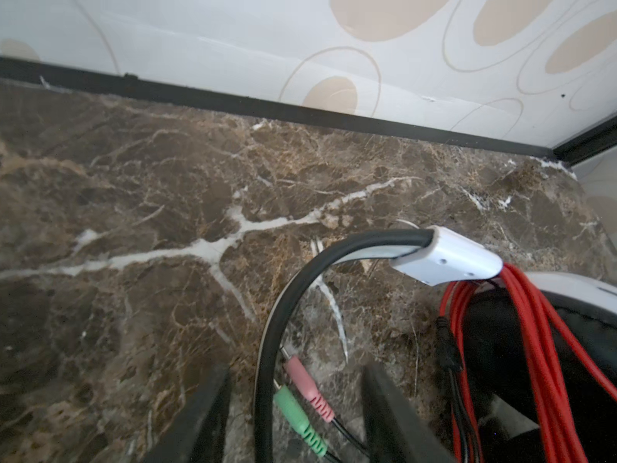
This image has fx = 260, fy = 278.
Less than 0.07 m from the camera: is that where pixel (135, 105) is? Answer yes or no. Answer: No.
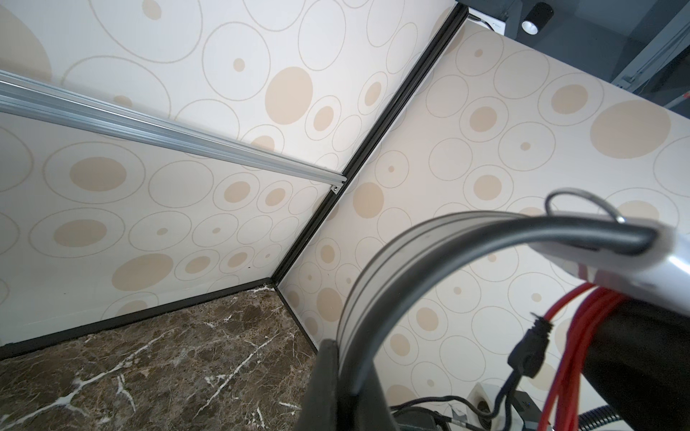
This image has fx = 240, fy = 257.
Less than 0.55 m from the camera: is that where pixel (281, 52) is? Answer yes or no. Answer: Yes.
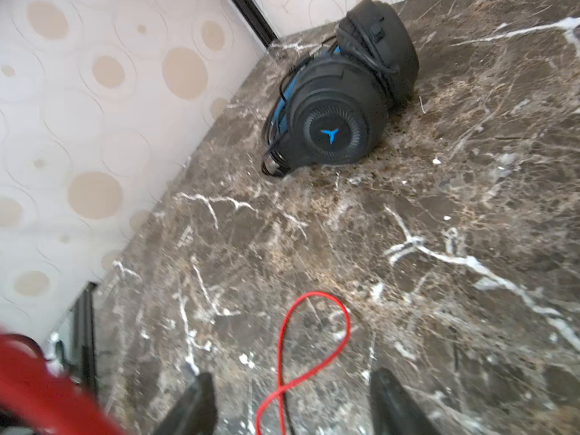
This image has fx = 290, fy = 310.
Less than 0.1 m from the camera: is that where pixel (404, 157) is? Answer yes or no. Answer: No.
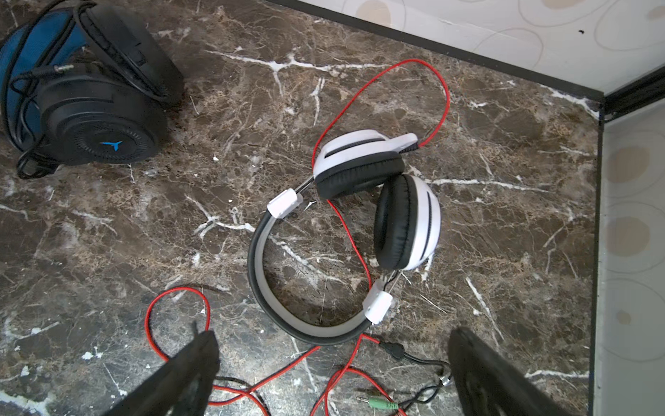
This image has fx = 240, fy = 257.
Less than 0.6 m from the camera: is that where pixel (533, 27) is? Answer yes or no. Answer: Yes.
